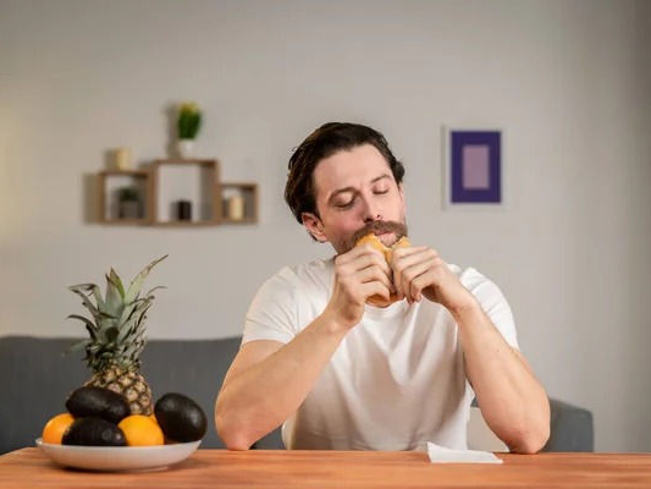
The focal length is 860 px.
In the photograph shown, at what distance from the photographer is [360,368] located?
6.42 feet

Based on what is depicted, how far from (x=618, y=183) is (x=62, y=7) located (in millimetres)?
2827

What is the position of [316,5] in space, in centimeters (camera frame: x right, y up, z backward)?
(-4, 117, -418)

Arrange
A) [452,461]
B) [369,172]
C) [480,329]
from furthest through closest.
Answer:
[369,172]
[480,329]
[452,461]

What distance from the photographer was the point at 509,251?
13.5 ft

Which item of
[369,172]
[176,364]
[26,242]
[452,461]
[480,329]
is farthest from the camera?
[26,242]

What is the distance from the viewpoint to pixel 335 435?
197cm

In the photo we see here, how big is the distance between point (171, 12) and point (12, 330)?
5.62ft

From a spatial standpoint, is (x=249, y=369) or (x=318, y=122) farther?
(x=318, y=122)

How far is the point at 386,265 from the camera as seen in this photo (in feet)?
5.22

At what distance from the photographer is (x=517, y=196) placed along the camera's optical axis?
4.14 metres

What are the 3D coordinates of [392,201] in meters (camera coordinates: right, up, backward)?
(0.16, 0.10, -2.00)

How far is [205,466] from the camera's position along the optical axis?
1.36 m

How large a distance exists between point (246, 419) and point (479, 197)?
8.69 feet

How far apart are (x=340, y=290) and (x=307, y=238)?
2527mm

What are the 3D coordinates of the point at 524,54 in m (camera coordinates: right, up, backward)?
(0.97, 0.93, -4.16)

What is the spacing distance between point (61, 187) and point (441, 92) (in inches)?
74.7

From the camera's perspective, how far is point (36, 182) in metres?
4.16

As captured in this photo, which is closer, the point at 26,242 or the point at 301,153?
the point at 301,153

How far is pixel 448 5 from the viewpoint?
417cm

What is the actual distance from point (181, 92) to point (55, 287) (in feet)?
3.67

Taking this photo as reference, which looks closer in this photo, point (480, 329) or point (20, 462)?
point (20, 462)

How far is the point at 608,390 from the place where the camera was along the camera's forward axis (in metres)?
4.10
